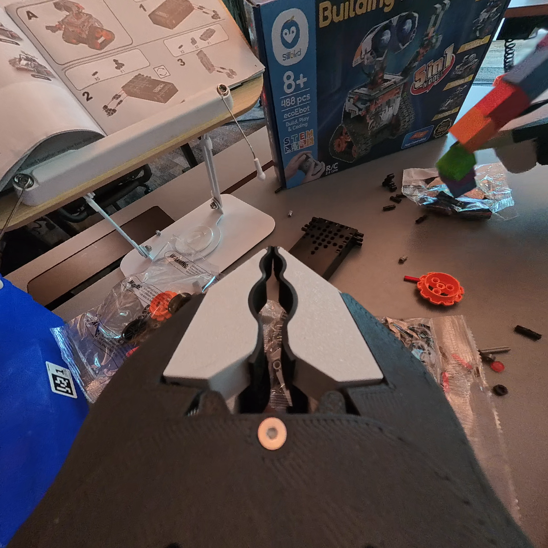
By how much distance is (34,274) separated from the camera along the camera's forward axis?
0.407 metres

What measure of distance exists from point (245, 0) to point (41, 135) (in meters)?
0.257

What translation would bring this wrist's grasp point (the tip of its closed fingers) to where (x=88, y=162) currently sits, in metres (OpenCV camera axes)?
(-0.155, -0.078, 0.041)

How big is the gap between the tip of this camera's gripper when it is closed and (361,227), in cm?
21.7

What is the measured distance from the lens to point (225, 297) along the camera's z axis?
0.307 ft

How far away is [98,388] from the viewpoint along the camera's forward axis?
23.0 centimetres

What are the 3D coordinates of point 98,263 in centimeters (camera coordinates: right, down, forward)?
(-29.9, -1.8, 39.1)

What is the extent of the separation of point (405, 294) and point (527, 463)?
145mm

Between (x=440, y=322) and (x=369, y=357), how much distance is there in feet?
0.644

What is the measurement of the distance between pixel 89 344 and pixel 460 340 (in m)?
0.374

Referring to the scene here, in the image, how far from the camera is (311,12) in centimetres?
24.5

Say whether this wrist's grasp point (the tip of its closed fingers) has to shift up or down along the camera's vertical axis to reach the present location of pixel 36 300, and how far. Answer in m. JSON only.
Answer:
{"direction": "down", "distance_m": 0.057}

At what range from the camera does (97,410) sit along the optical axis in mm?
57

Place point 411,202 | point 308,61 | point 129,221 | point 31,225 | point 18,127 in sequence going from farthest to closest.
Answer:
point 31,225, point 129,221, point 411,202, point 308,61, point 18,127

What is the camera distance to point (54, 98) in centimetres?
17.7

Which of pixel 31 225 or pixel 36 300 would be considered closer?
pixel 36 300

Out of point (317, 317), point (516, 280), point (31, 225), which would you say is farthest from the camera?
point (31, 225)

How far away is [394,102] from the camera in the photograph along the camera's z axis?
0.343 meters

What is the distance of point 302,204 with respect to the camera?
382 mm

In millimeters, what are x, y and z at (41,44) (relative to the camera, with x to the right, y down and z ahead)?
(-195, -193, 193)

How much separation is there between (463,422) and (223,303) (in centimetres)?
21.0

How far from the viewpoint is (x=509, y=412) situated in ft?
0.575

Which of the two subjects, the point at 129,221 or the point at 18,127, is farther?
the point at 129,221

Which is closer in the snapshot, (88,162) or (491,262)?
(88,162)

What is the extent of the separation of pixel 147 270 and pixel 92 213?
45.93 inches

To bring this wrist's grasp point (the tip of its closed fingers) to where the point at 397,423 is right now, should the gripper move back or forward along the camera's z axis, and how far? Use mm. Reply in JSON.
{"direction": "back", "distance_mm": 97}

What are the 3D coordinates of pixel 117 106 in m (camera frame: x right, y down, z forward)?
(-0.141, -0.151, 0.207)
